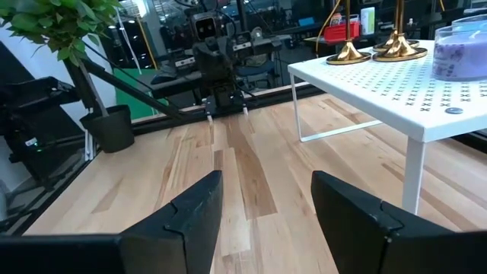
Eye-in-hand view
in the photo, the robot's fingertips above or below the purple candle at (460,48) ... below
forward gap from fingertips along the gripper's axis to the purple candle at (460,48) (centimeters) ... 13.1
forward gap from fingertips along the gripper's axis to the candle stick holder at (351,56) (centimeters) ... 29.7
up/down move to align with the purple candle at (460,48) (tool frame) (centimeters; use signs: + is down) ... -5.6
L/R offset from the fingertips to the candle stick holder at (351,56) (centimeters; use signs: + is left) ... -14.4
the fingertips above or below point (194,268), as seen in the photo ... above
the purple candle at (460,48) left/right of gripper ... right
